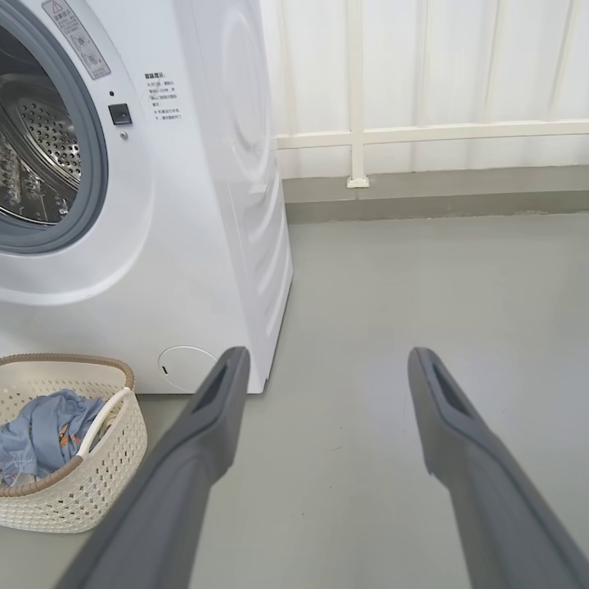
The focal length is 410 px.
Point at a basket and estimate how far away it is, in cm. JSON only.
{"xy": [22, 500], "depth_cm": 43.1}
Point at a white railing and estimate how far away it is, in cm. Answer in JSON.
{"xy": [528, 128], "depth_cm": 113.7}
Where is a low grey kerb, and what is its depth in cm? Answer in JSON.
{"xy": [528, 192], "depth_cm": 118.1}
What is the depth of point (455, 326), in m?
0.796
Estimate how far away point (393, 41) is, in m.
1.110
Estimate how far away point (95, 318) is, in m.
0.590
